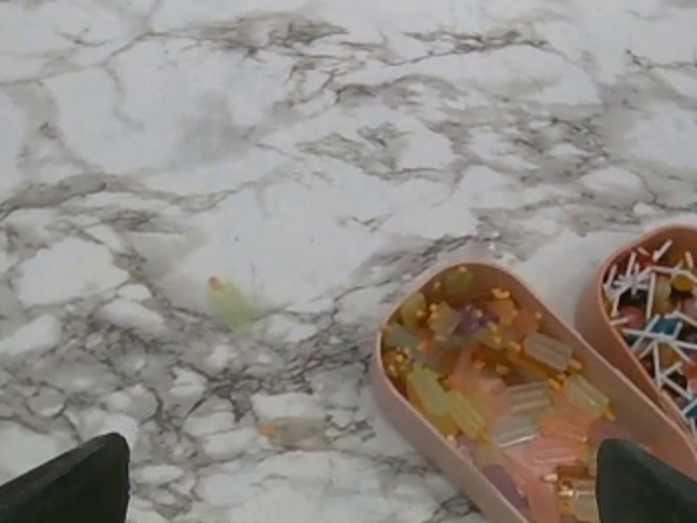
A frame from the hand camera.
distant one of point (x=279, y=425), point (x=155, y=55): Point (x=155, y=55).
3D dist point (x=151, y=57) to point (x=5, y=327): 7.9 in.
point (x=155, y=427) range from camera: 16.5 in.
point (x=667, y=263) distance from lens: 18.6 in.
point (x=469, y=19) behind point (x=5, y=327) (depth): 5.6 in.
